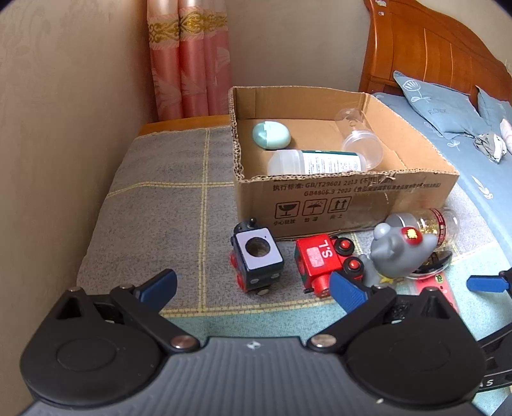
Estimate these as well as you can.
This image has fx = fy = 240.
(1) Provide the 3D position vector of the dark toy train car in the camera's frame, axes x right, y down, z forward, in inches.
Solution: (0.1, 1.1, 6.6)
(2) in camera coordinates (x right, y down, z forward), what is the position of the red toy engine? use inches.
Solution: (2.2, 1.5, 7.3)
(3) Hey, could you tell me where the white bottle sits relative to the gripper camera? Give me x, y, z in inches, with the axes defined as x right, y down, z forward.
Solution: (2.0, -1.7, 7.5)
